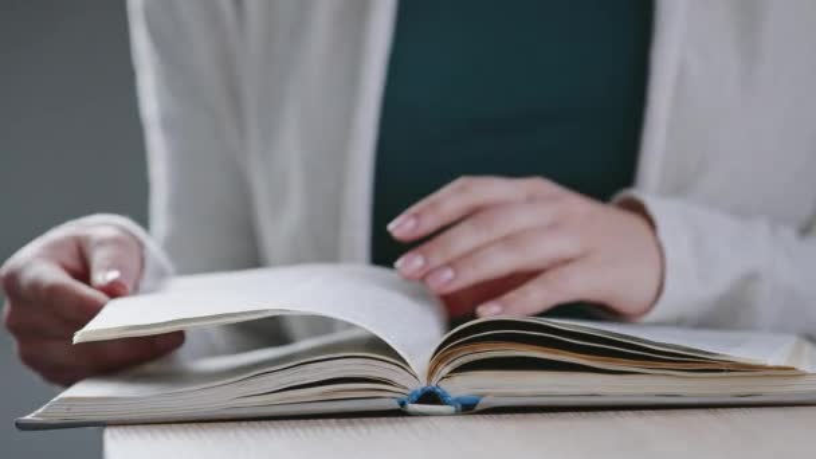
Question: Depth of the book spine near <436, 401> from the viewer in cm?
Answer: ~51 centimetres

Question: Estimate the distance between the camera and the turning page near <283, 297>. [cm]
Answer: ~53 centimetres

Question: How far is the book spine near <436, 401> from the turning page near <283, 297> in cm?
Answer: ~7 centimetres

Question: Say the depth of pixel <792, 93>. [cm]
Answer: ~75 centimetres

